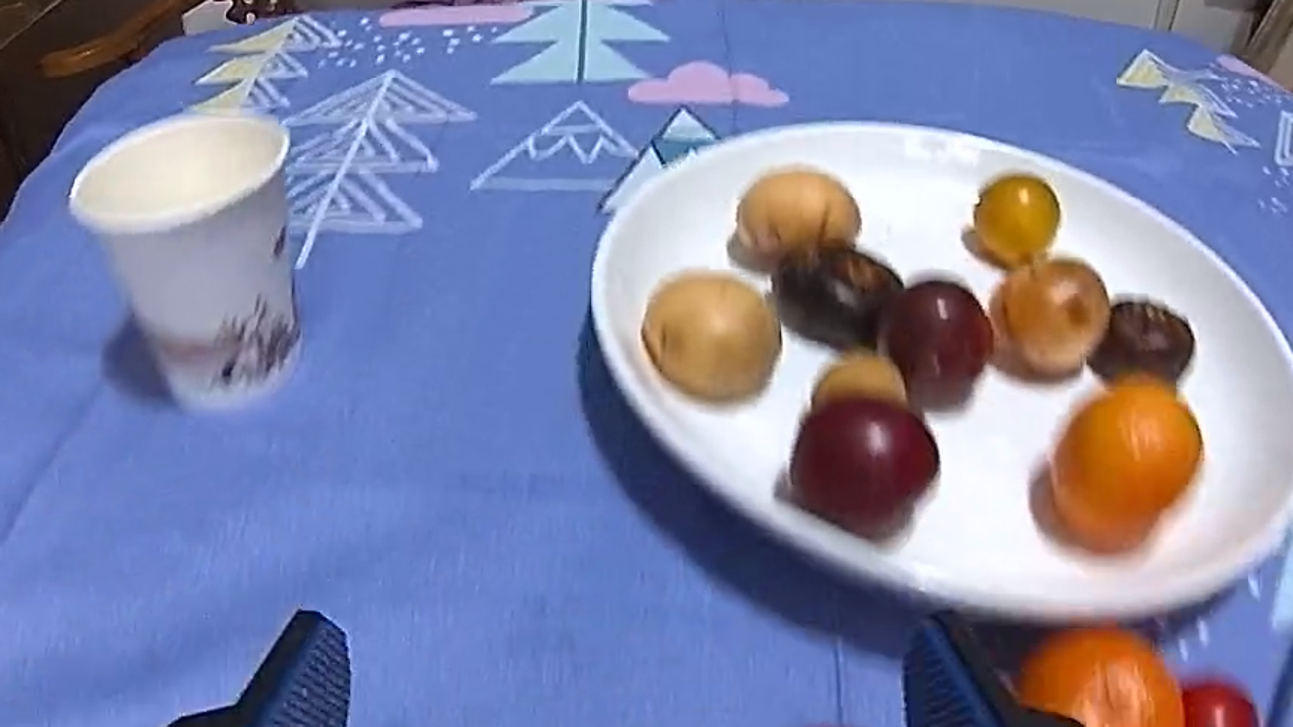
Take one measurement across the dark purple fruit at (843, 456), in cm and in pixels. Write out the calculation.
Actual size: about 3.8 cm
Edges: (796, 439), (929, 487)
Apparent size = sqrt((929 - 796)^2 + (487 - 439)^2) = 141 px
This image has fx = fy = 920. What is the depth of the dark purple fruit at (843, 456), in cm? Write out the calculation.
Depth = focal length * actual size / apparent size = 920 * 3.8 / 141 = 24.8 cm
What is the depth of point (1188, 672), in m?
0.221
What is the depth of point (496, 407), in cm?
29.9
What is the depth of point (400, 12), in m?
0.554
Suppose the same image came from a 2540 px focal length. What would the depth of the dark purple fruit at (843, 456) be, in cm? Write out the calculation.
Depth = focal length * actual size / apparent size = 2540 * 3.8 / 141 = 68.5 cm
